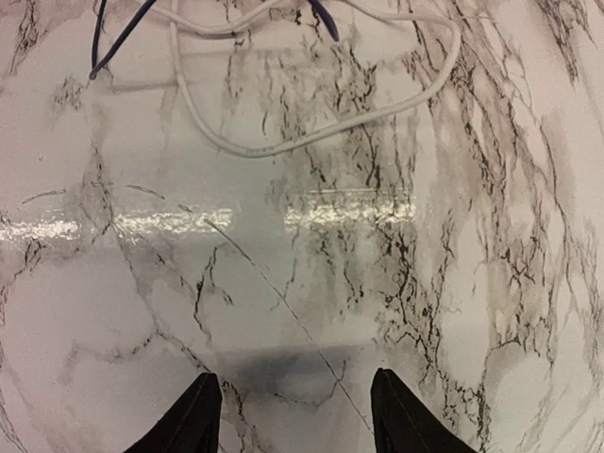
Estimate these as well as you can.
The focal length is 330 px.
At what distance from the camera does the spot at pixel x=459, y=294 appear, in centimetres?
11.3 centimetres
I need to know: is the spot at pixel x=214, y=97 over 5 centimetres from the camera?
yep
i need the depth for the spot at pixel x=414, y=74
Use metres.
0.108 metres
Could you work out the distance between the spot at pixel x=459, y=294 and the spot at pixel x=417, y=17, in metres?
0.112 metres
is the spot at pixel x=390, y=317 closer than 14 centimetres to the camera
yep
